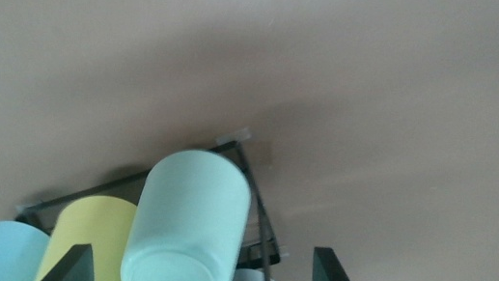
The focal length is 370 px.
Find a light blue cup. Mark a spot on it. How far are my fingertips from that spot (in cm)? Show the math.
Where the fingertips would meet: pixel (206, 255), depth ≈ 16.4 cm
Light blue cup: pixel (184, 240), depth ≈ 18.9 cm
Ahead = object depth - fingertip depth = 18.9 - 16.4 = 2.5 cm
Right of the fingertips ≈ -1.3 cm
Down from the fingertips ≈ 0.2 cm
Straight-line distance = sqrt(ahead^2 + right^2 + down^2) = sqrt(2.5^2 + (-1.3)^2 + 0.2^2) = 2.8 cm
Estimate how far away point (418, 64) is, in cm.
31.9
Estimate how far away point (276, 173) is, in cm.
35.1
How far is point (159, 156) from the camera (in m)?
0.347
